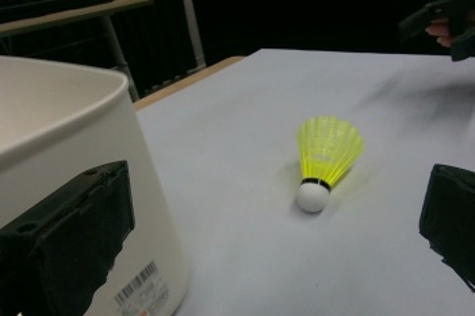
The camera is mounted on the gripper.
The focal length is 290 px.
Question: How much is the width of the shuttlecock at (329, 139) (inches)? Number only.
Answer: 2.0

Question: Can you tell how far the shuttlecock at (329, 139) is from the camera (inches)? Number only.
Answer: 10.4

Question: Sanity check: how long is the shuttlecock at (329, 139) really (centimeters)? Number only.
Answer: 7.1

